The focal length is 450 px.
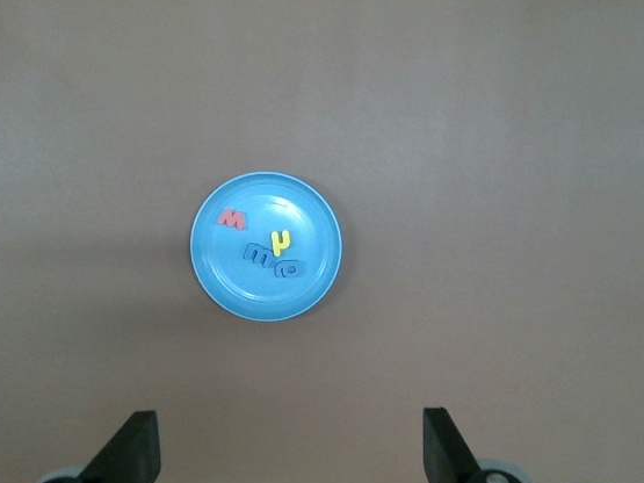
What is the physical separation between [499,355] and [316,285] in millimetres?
284

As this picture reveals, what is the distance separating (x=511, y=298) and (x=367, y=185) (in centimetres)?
25.9

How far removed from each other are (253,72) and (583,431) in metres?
0.694

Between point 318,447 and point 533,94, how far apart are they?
57.6 centimetres

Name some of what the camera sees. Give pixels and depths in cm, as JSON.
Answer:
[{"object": "blue plate", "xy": [265, 245], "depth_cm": 60.7}]

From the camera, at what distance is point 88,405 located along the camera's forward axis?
0.634 meters

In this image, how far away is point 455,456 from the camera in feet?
0.378

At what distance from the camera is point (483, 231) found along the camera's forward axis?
61.7 cm

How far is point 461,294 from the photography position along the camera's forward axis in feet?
2.054

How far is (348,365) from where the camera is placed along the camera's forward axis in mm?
634

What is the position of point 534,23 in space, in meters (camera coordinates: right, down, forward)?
(0.278, -0.285, 0.589)

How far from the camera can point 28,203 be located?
0.600 meters

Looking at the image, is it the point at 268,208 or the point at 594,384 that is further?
the point at 594,384

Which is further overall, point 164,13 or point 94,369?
point 94,369

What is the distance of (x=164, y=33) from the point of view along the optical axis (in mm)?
581

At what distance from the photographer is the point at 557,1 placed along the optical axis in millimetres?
587

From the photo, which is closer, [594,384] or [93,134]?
[93,134]

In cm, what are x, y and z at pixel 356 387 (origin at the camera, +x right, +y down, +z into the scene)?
(5.0, 20.9, 63.8)
